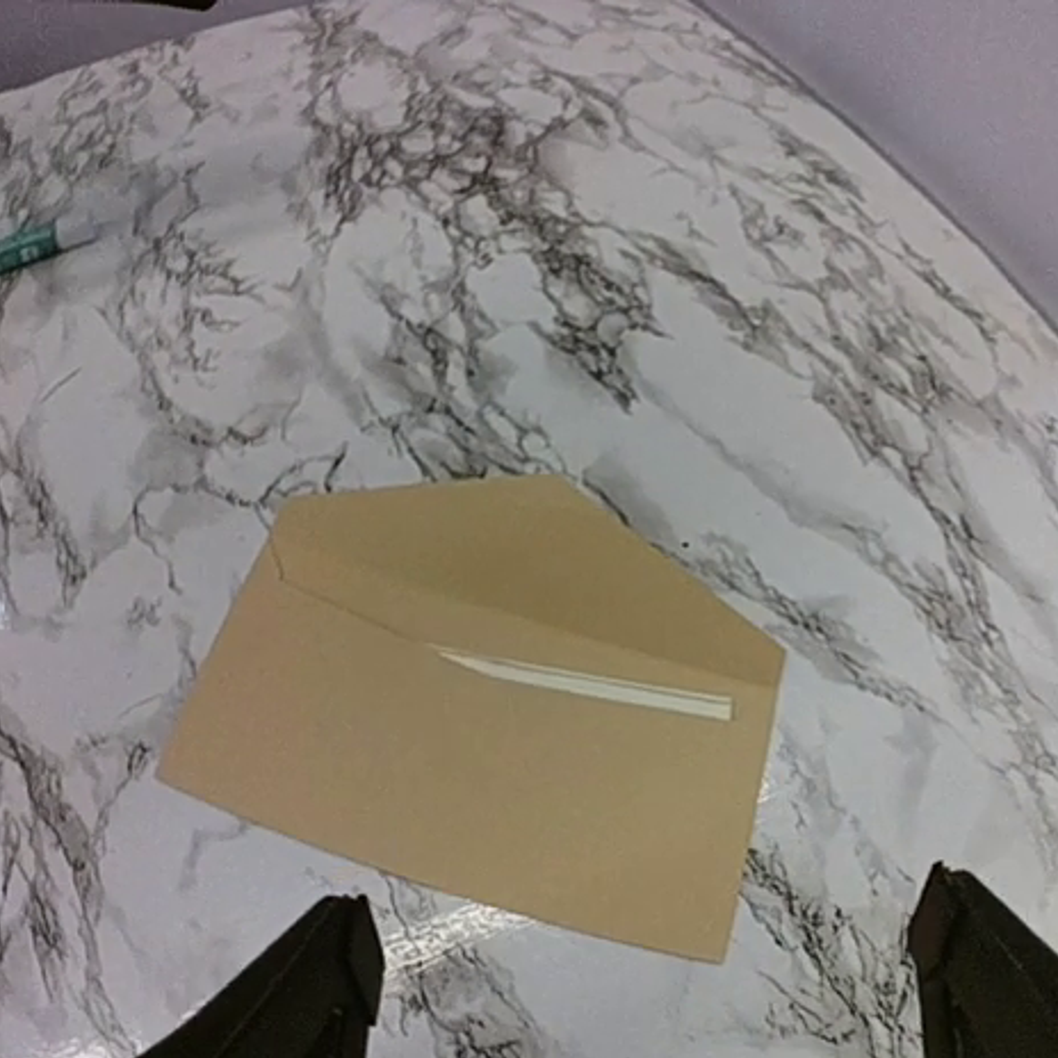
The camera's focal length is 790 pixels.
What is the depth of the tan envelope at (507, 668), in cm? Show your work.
Actual size: about 15.8 cm
Endpoints: (433, 886), (569, 489)
Size in the image = sqrt((569 - 433)^2 + (886 - 489)^2) = 420 px
Distance = focal length * actual size / size in the image = 790 * 15.8 / 420 = 29.7 cm
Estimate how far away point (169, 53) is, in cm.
50.3
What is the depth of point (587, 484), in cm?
34.6
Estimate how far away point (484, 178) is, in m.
0.447
